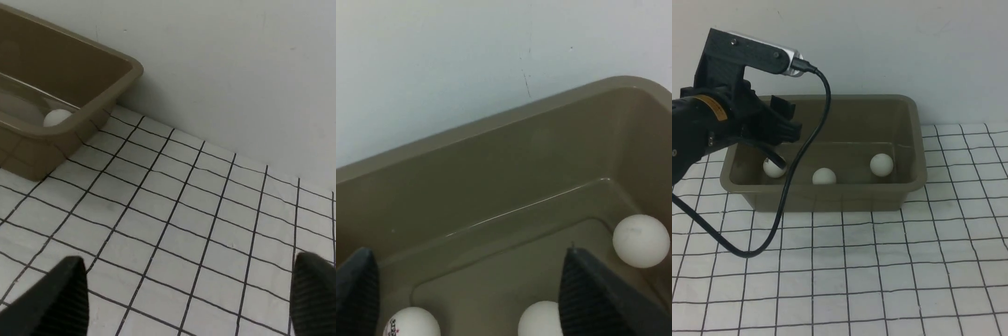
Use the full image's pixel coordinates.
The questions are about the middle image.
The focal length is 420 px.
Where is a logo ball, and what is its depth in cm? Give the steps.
Location: (412, 323)
Edges: (388, 321), (437, 321)
Size in the image = 437 - 388 = 49 px
Actual size ≈ 3.4 cm
Distance = focal length * actual size / size in the image = 420 * 3.4 / 49 = 29.1 cm
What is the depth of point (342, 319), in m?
0.087
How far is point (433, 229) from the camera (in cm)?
35.5
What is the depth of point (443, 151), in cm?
30.7
